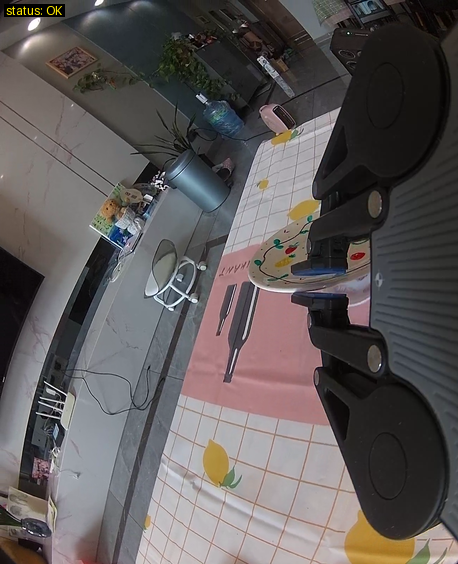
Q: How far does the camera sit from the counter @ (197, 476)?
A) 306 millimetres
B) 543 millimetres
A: A
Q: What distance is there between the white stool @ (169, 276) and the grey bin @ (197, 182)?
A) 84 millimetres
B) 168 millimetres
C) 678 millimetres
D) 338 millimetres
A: C
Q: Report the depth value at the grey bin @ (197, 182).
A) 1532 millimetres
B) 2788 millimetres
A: A
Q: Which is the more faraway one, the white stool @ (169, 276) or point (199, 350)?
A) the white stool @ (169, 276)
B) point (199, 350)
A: A
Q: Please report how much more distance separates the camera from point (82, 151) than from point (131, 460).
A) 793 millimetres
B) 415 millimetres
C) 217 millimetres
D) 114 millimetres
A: B
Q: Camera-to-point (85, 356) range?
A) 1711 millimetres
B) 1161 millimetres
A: B
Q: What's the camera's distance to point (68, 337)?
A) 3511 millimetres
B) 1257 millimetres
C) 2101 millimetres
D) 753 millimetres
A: B
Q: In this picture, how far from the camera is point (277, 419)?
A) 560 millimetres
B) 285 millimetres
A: B
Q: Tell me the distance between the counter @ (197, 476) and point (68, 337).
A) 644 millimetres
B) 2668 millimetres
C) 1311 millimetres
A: C
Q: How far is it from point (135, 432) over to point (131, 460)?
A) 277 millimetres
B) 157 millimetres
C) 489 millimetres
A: B
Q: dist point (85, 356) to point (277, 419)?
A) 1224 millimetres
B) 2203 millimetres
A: A
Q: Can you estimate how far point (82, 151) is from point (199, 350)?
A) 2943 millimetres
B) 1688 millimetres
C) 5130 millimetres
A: B
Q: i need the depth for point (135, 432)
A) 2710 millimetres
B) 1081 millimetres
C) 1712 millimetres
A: B
